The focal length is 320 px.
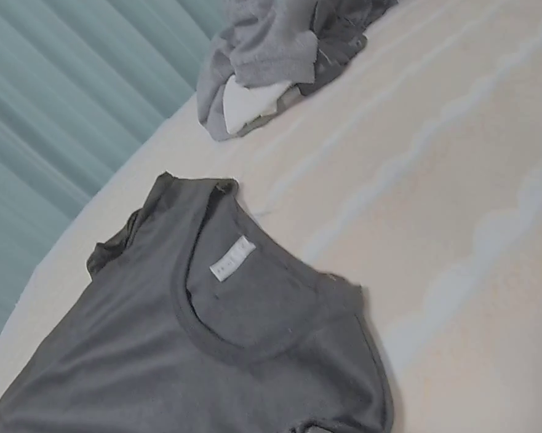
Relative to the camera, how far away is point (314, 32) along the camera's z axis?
13.57 inches

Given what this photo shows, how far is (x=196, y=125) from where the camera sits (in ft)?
2.146

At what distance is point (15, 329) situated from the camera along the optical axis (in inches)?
29.37

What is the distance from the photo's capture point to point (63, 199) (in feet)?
5.006

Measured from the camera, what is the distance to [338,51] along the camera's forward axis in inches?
13.15

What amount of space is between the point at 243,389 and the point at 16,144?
5.918 feet

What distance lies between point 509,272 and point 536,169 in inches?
2.07

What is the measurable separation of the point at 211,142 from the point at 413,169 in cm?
36.0

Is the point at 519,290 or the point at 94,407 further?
the point at 94,407

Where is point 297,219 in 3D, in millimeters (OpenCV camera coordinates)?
(16, 2, 197)

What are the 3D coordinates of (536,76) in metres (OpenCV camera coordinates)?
(0.150, -0.087, 0.144)

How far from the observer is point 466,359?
83 millimetres

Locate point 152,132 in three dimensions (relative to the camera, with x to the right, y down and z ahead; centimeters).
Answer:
(-56.4, -41.1, 149.4)

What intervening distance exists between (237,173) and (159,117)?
4.367 ft

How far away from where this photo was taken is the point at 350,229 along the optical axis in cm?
16.1

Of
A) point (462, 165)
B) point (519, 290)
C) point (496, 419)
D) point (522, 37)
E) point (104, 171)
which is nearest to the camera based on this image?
point (496, 419)

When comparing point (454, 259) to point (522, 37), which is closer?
point (454, 259)

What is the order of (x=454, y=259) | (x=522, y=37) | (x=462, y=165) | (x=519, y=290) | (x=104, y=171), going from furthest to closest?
(x=104, y=171) > (x=522, y=37) > (x=462, y=165) > (x=454, y=259) > (x=519, y=290)

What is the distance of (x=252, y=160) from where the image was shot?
312 mm

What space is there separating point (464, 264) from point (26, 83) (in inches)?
70.28

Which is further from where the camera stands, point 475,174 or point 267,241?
point 267,241

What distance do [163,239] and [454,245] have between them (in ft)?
0.888

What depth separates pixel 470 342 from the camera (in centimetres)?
8.6
